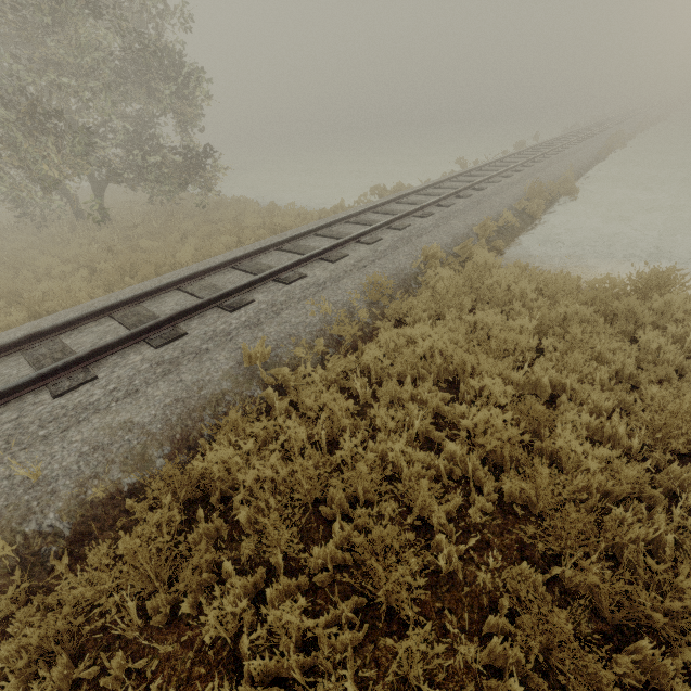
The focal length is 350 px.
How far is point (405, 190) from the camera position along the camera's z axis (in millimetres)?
15151

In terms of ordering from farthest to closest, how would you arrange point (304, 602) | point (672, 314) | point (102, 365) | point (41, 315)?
point (41, 315)
point (672, 314)
point (102, 365)
point (304, 602)

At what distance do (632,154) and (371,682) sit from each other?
109 feet

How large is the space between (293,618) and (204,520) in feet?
5.40

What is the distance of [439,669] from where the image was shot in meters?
2.61

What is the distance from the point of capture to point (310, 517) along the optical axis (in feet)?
12.1

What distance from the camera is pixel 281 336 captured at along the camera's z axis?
5.81 m

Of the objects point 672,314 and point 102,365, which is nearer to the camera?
point 102,365

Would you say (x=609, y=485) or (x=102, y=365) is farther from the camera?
(x=102, y=365)

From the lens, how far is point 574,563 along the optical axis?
3131mm

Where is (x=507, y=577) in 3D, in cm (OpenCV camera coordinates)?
(143, 206, 308)

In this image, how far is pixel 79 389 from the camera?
187 inches

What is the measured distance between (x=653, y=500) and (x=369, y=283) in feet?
16.1

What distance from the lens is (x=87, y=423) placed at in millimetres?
4387

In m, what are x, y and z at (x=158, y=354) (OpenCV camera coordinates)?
(-2.88, 0.13, 5.35)

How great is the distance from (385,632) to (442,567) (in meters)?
0.73

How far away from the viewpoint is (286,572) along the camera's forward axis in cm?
327

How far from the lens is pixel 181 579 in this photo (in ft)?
9.76

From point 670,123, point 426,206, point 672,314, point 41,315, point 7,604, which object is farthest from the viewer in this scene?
point 670,123

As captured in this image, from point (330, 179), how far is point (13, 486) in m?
25.3

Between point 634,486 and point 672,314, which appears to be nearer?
point 634,486

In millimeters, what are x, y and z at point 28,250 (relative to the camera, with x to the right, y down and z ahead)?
(-10684, -3227, 11684)
